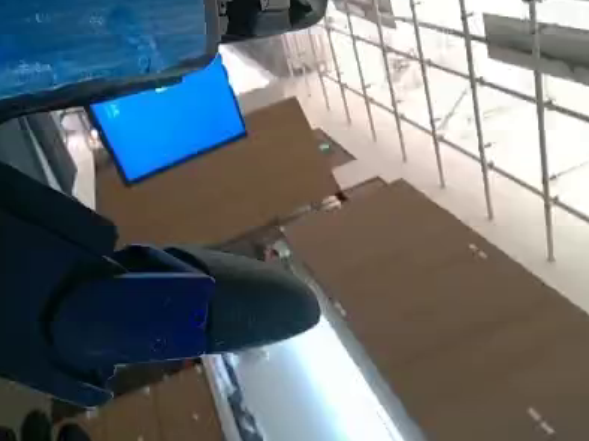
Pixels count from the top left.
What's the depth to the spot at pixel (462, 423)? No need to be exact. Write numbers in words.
Eight feet

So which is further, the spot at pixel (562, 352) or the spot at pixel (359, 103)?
The spot at pixel (359, 103)

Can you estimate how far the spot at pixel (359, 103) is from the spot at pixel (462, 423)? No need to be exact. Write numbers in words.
Eleven feet

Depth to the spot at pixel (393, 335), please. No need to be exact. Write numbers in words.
Nine feet

